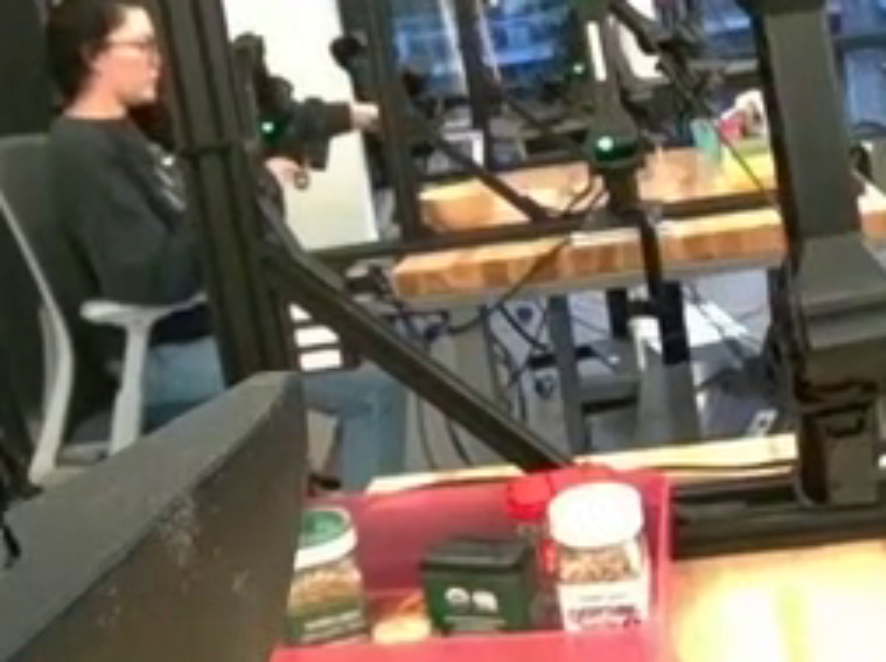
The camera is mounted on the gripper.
Measured end to end, the small spice jar @ 600,509 is approximately 66 millimeters.
For the small spice jar @ 600,509, the width is 42 millimeters.
